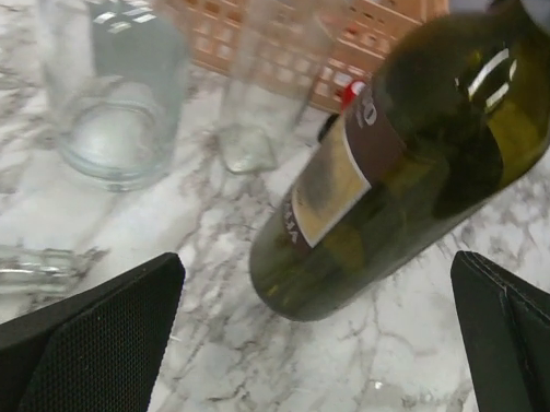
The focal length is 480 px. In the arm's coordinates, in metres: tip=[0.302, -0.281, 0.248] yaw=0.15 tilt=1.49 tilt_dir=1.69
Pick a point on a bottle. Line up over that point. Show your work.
Bottle: at (445, 129)
Spot straight below the gripper: (209, 410)
Gap right in the image ≈ 0.038 m
Gap up in the image ≈ 0.047 m
Image right, in the arm's axes = (cos(yaw), sin(yaw)) = (cos(0.15), sin(0.15)) = (0.989, 0.149)
Image up, in the arm's axes = (-sin(yaw), cos(yaw)) = (-0.149, 0.989)
Move = gap right * image right + gap up * image up = 0.038 * (0.989, 0.149) + 0.047 * (-0.149, 0.989) = (0.031, 0.052) m
Goal = tip + move = (0.302, -0.281) + (0.031, 0.052) = (0.333, -0.229) m
Distance to move = sqrt(0.031^2 + 0.052^2) = 0.061 m
Already lined up (within 0.02 m)? 0.061 >= 0.02, so no
